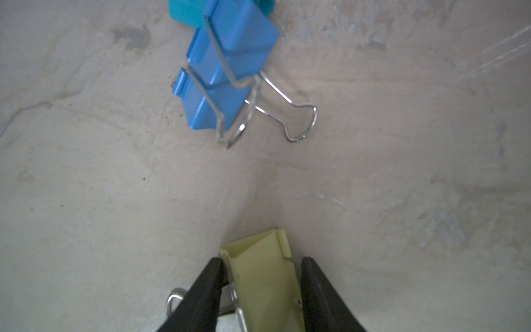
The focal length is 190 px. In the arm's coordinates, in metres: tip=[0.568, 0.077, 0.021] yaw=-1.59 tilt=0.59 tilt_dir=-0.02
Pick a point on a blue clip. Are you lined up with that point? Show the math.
Blue clip: pixel (231, 46)
Going straight down, the gripper lands at: (263, 270)
Offset right in the image ~ -0.014 m
Offset up in the image ~ 0.088 m
Image right, in the arm's axes = (cos(yaw), sin(yaw)) = (cos(-1.59), sin(-1.59)) = (-0.019, -1.000)
Image up, in the arm's axes = (-sin(yaw), cos(yaw)) = (1.000, -0.019)
Move = offset right * image right + offset up * image up = -0.014 * (-0.019, -1.000) + 0.088 * (1.000, -0.019) = (0.088, 0.012) m
Goal = tip + move = (0.568, 0.077) + (0.088, 0.012) = (0.656, 0.089) m
Distance to move = sqrt(0.088**2 + 0.012**2) = 0.089 m
Lined up (within 0.02 m)? 0.089 >= 0.02, so no
